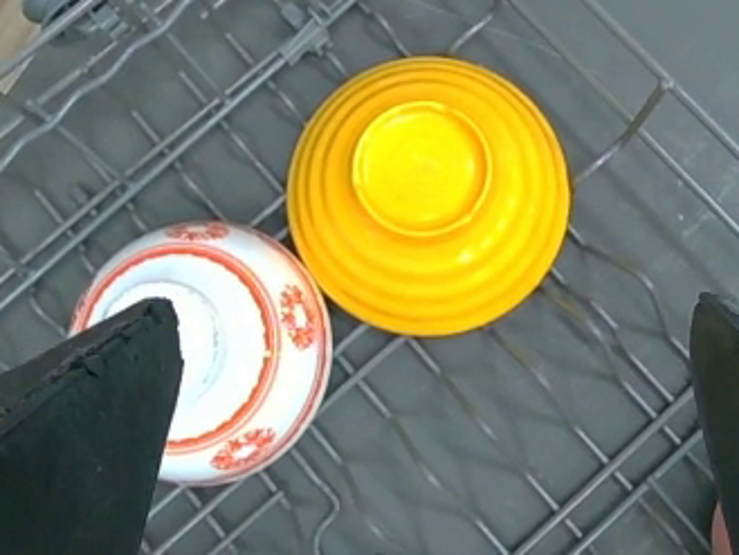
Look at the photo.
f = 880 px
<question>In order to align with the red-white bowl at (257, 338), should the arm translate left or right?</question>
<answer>left</answer>
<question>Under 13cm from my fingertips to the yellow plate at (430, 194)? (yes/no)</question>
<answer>no</answer>
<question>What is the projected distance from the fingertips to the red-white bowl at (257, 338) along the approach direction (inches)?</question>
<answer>3.9in</answer>
